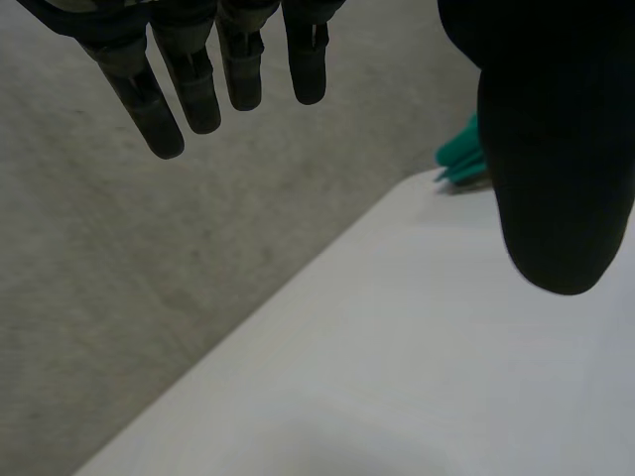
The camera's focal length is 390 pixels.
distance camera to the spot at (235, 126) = 723 mm
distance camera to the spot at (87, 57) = 585 mm
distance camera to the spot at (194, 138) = 673 mm
